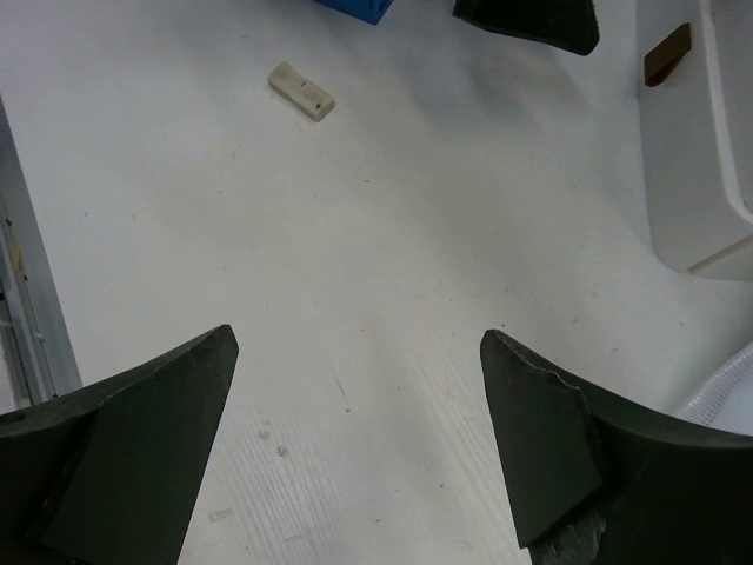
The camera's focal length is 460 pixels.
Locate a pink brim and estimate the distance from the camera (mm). No pink brim in view.
